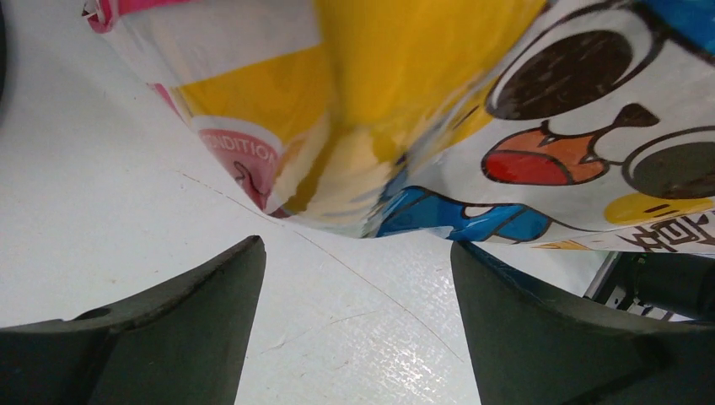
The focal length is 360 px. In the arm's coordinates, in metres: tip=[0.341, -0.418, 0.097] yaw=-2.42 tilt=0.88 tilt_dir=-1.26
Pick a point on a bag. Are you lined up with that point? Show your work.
Bag: at (545, 152)
Spot straight below the gripper: (294, 220)
Offset right in the image: about 0.007 m
Offset up in the image: about 0.035 m
Image right, in the arm's axes = (cos(yaw), sin(yaw)) = (cos(-2.42), sin(-2.42)) = (-0.751, -0.661)
Image up, in the arm's axes = (-sin(yaw), cos(yaw)) = (0.661, -0.751)
Move = offset right * image right + offset up * image up = 0.007 * (-0.751, -0.661) + 0.035 * (0.661, -0.751) = (0.018, -0.031) m
New position = tip + move = (0.341, -0.418) + (0.018, -0.031) = (0.359, -0.449) m
Length of the move = sqrt(0.018^2 + (-0.031)^2) = 0.036 m
Lined up (within 0.02 m)? 0.036 >= 0.02, so no
